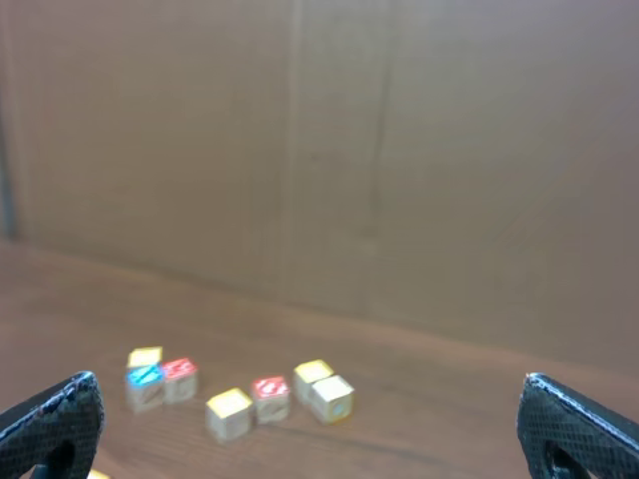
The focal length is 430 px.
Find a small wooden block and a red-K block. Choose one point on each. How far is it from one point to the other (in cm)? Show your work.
Small wooden block: at (272, 393), depth ≈ 42.5 cm
Red-K block: at (180, 367), depth ≈ 45.6 cm
Gap in the image plane ≈ 10.1 cm
Depth gap = 45.6 - 42.5 = 3.1 cm
Total distance = √(gap in the image plane² + depth gap²) = √(10.1² + 3.1²) = 10.6 cm
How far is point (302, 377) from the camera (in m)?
0.457
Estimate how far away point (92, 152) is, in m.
0.831
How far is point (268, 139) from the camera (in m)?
0.677
